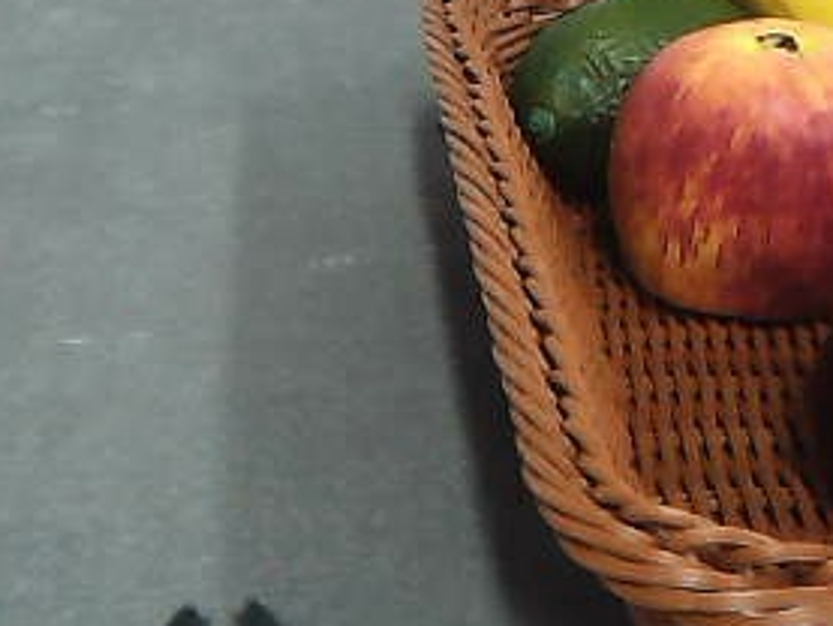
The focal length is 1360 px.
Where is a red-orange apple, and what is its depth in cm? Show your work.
Pixel: (765, 133)
Edge pixels: (743, 314), (776, 20)
Size in the image = √((776 - 743)² + (314 - 20)²) = 296 px
Actual size ≈ 7.1 cm
Distance = focal length · actual size / size in the image = 1360 · 7.1 / 296 = 32.6 cm
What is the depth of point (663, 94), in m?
0.33
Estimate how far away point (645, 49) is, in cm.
37.4
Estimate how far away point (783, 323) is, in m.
0.34
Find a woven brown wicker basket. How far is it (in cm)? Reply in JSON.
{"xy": [654, 413], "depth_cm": 31.7}
